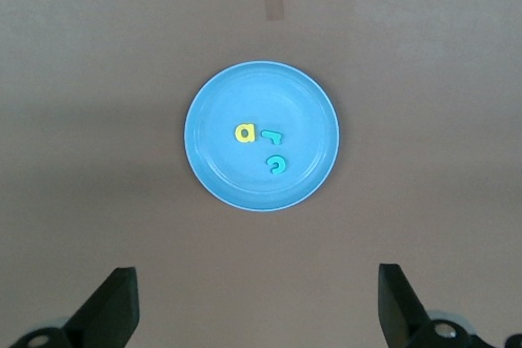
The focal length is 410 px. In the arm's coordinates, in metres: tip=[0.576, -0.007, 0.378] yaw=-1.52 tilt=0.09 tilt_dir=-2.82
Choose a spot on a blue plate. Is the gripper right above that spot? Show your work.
Blue plate: pixel (260, 126)
Spot straight below the gripper: (271, 118)
Offset right in the picture ≈ -0.015 m
Offset up in the picture ≈ -0.010 m
Picture right, in the arm's axes = (cos(yaw), sin(yaw)) = (cos(-1.52), sin(-1.52)) = (0.051, -0.999)
Picture up, in the arm's axes = (-sin(yaw), cos(yaw)) = (0.999, 0.051)
Move = offset right × picture right + offset up × picture up = -0.015 × (0.051, -0.999) + (-0.010) × (0.999, 0.051) = (-0.011, 0.014) m
Goal = tip + move = (0.576, -0.007) + (-0.011, 0.014) = (0.565, 0.007) m
Length of the move = √((-0.011)² + 0.014²) = 0.018 m
Lined up (within 0.02 m)? 0.018 < 0.02, so yes
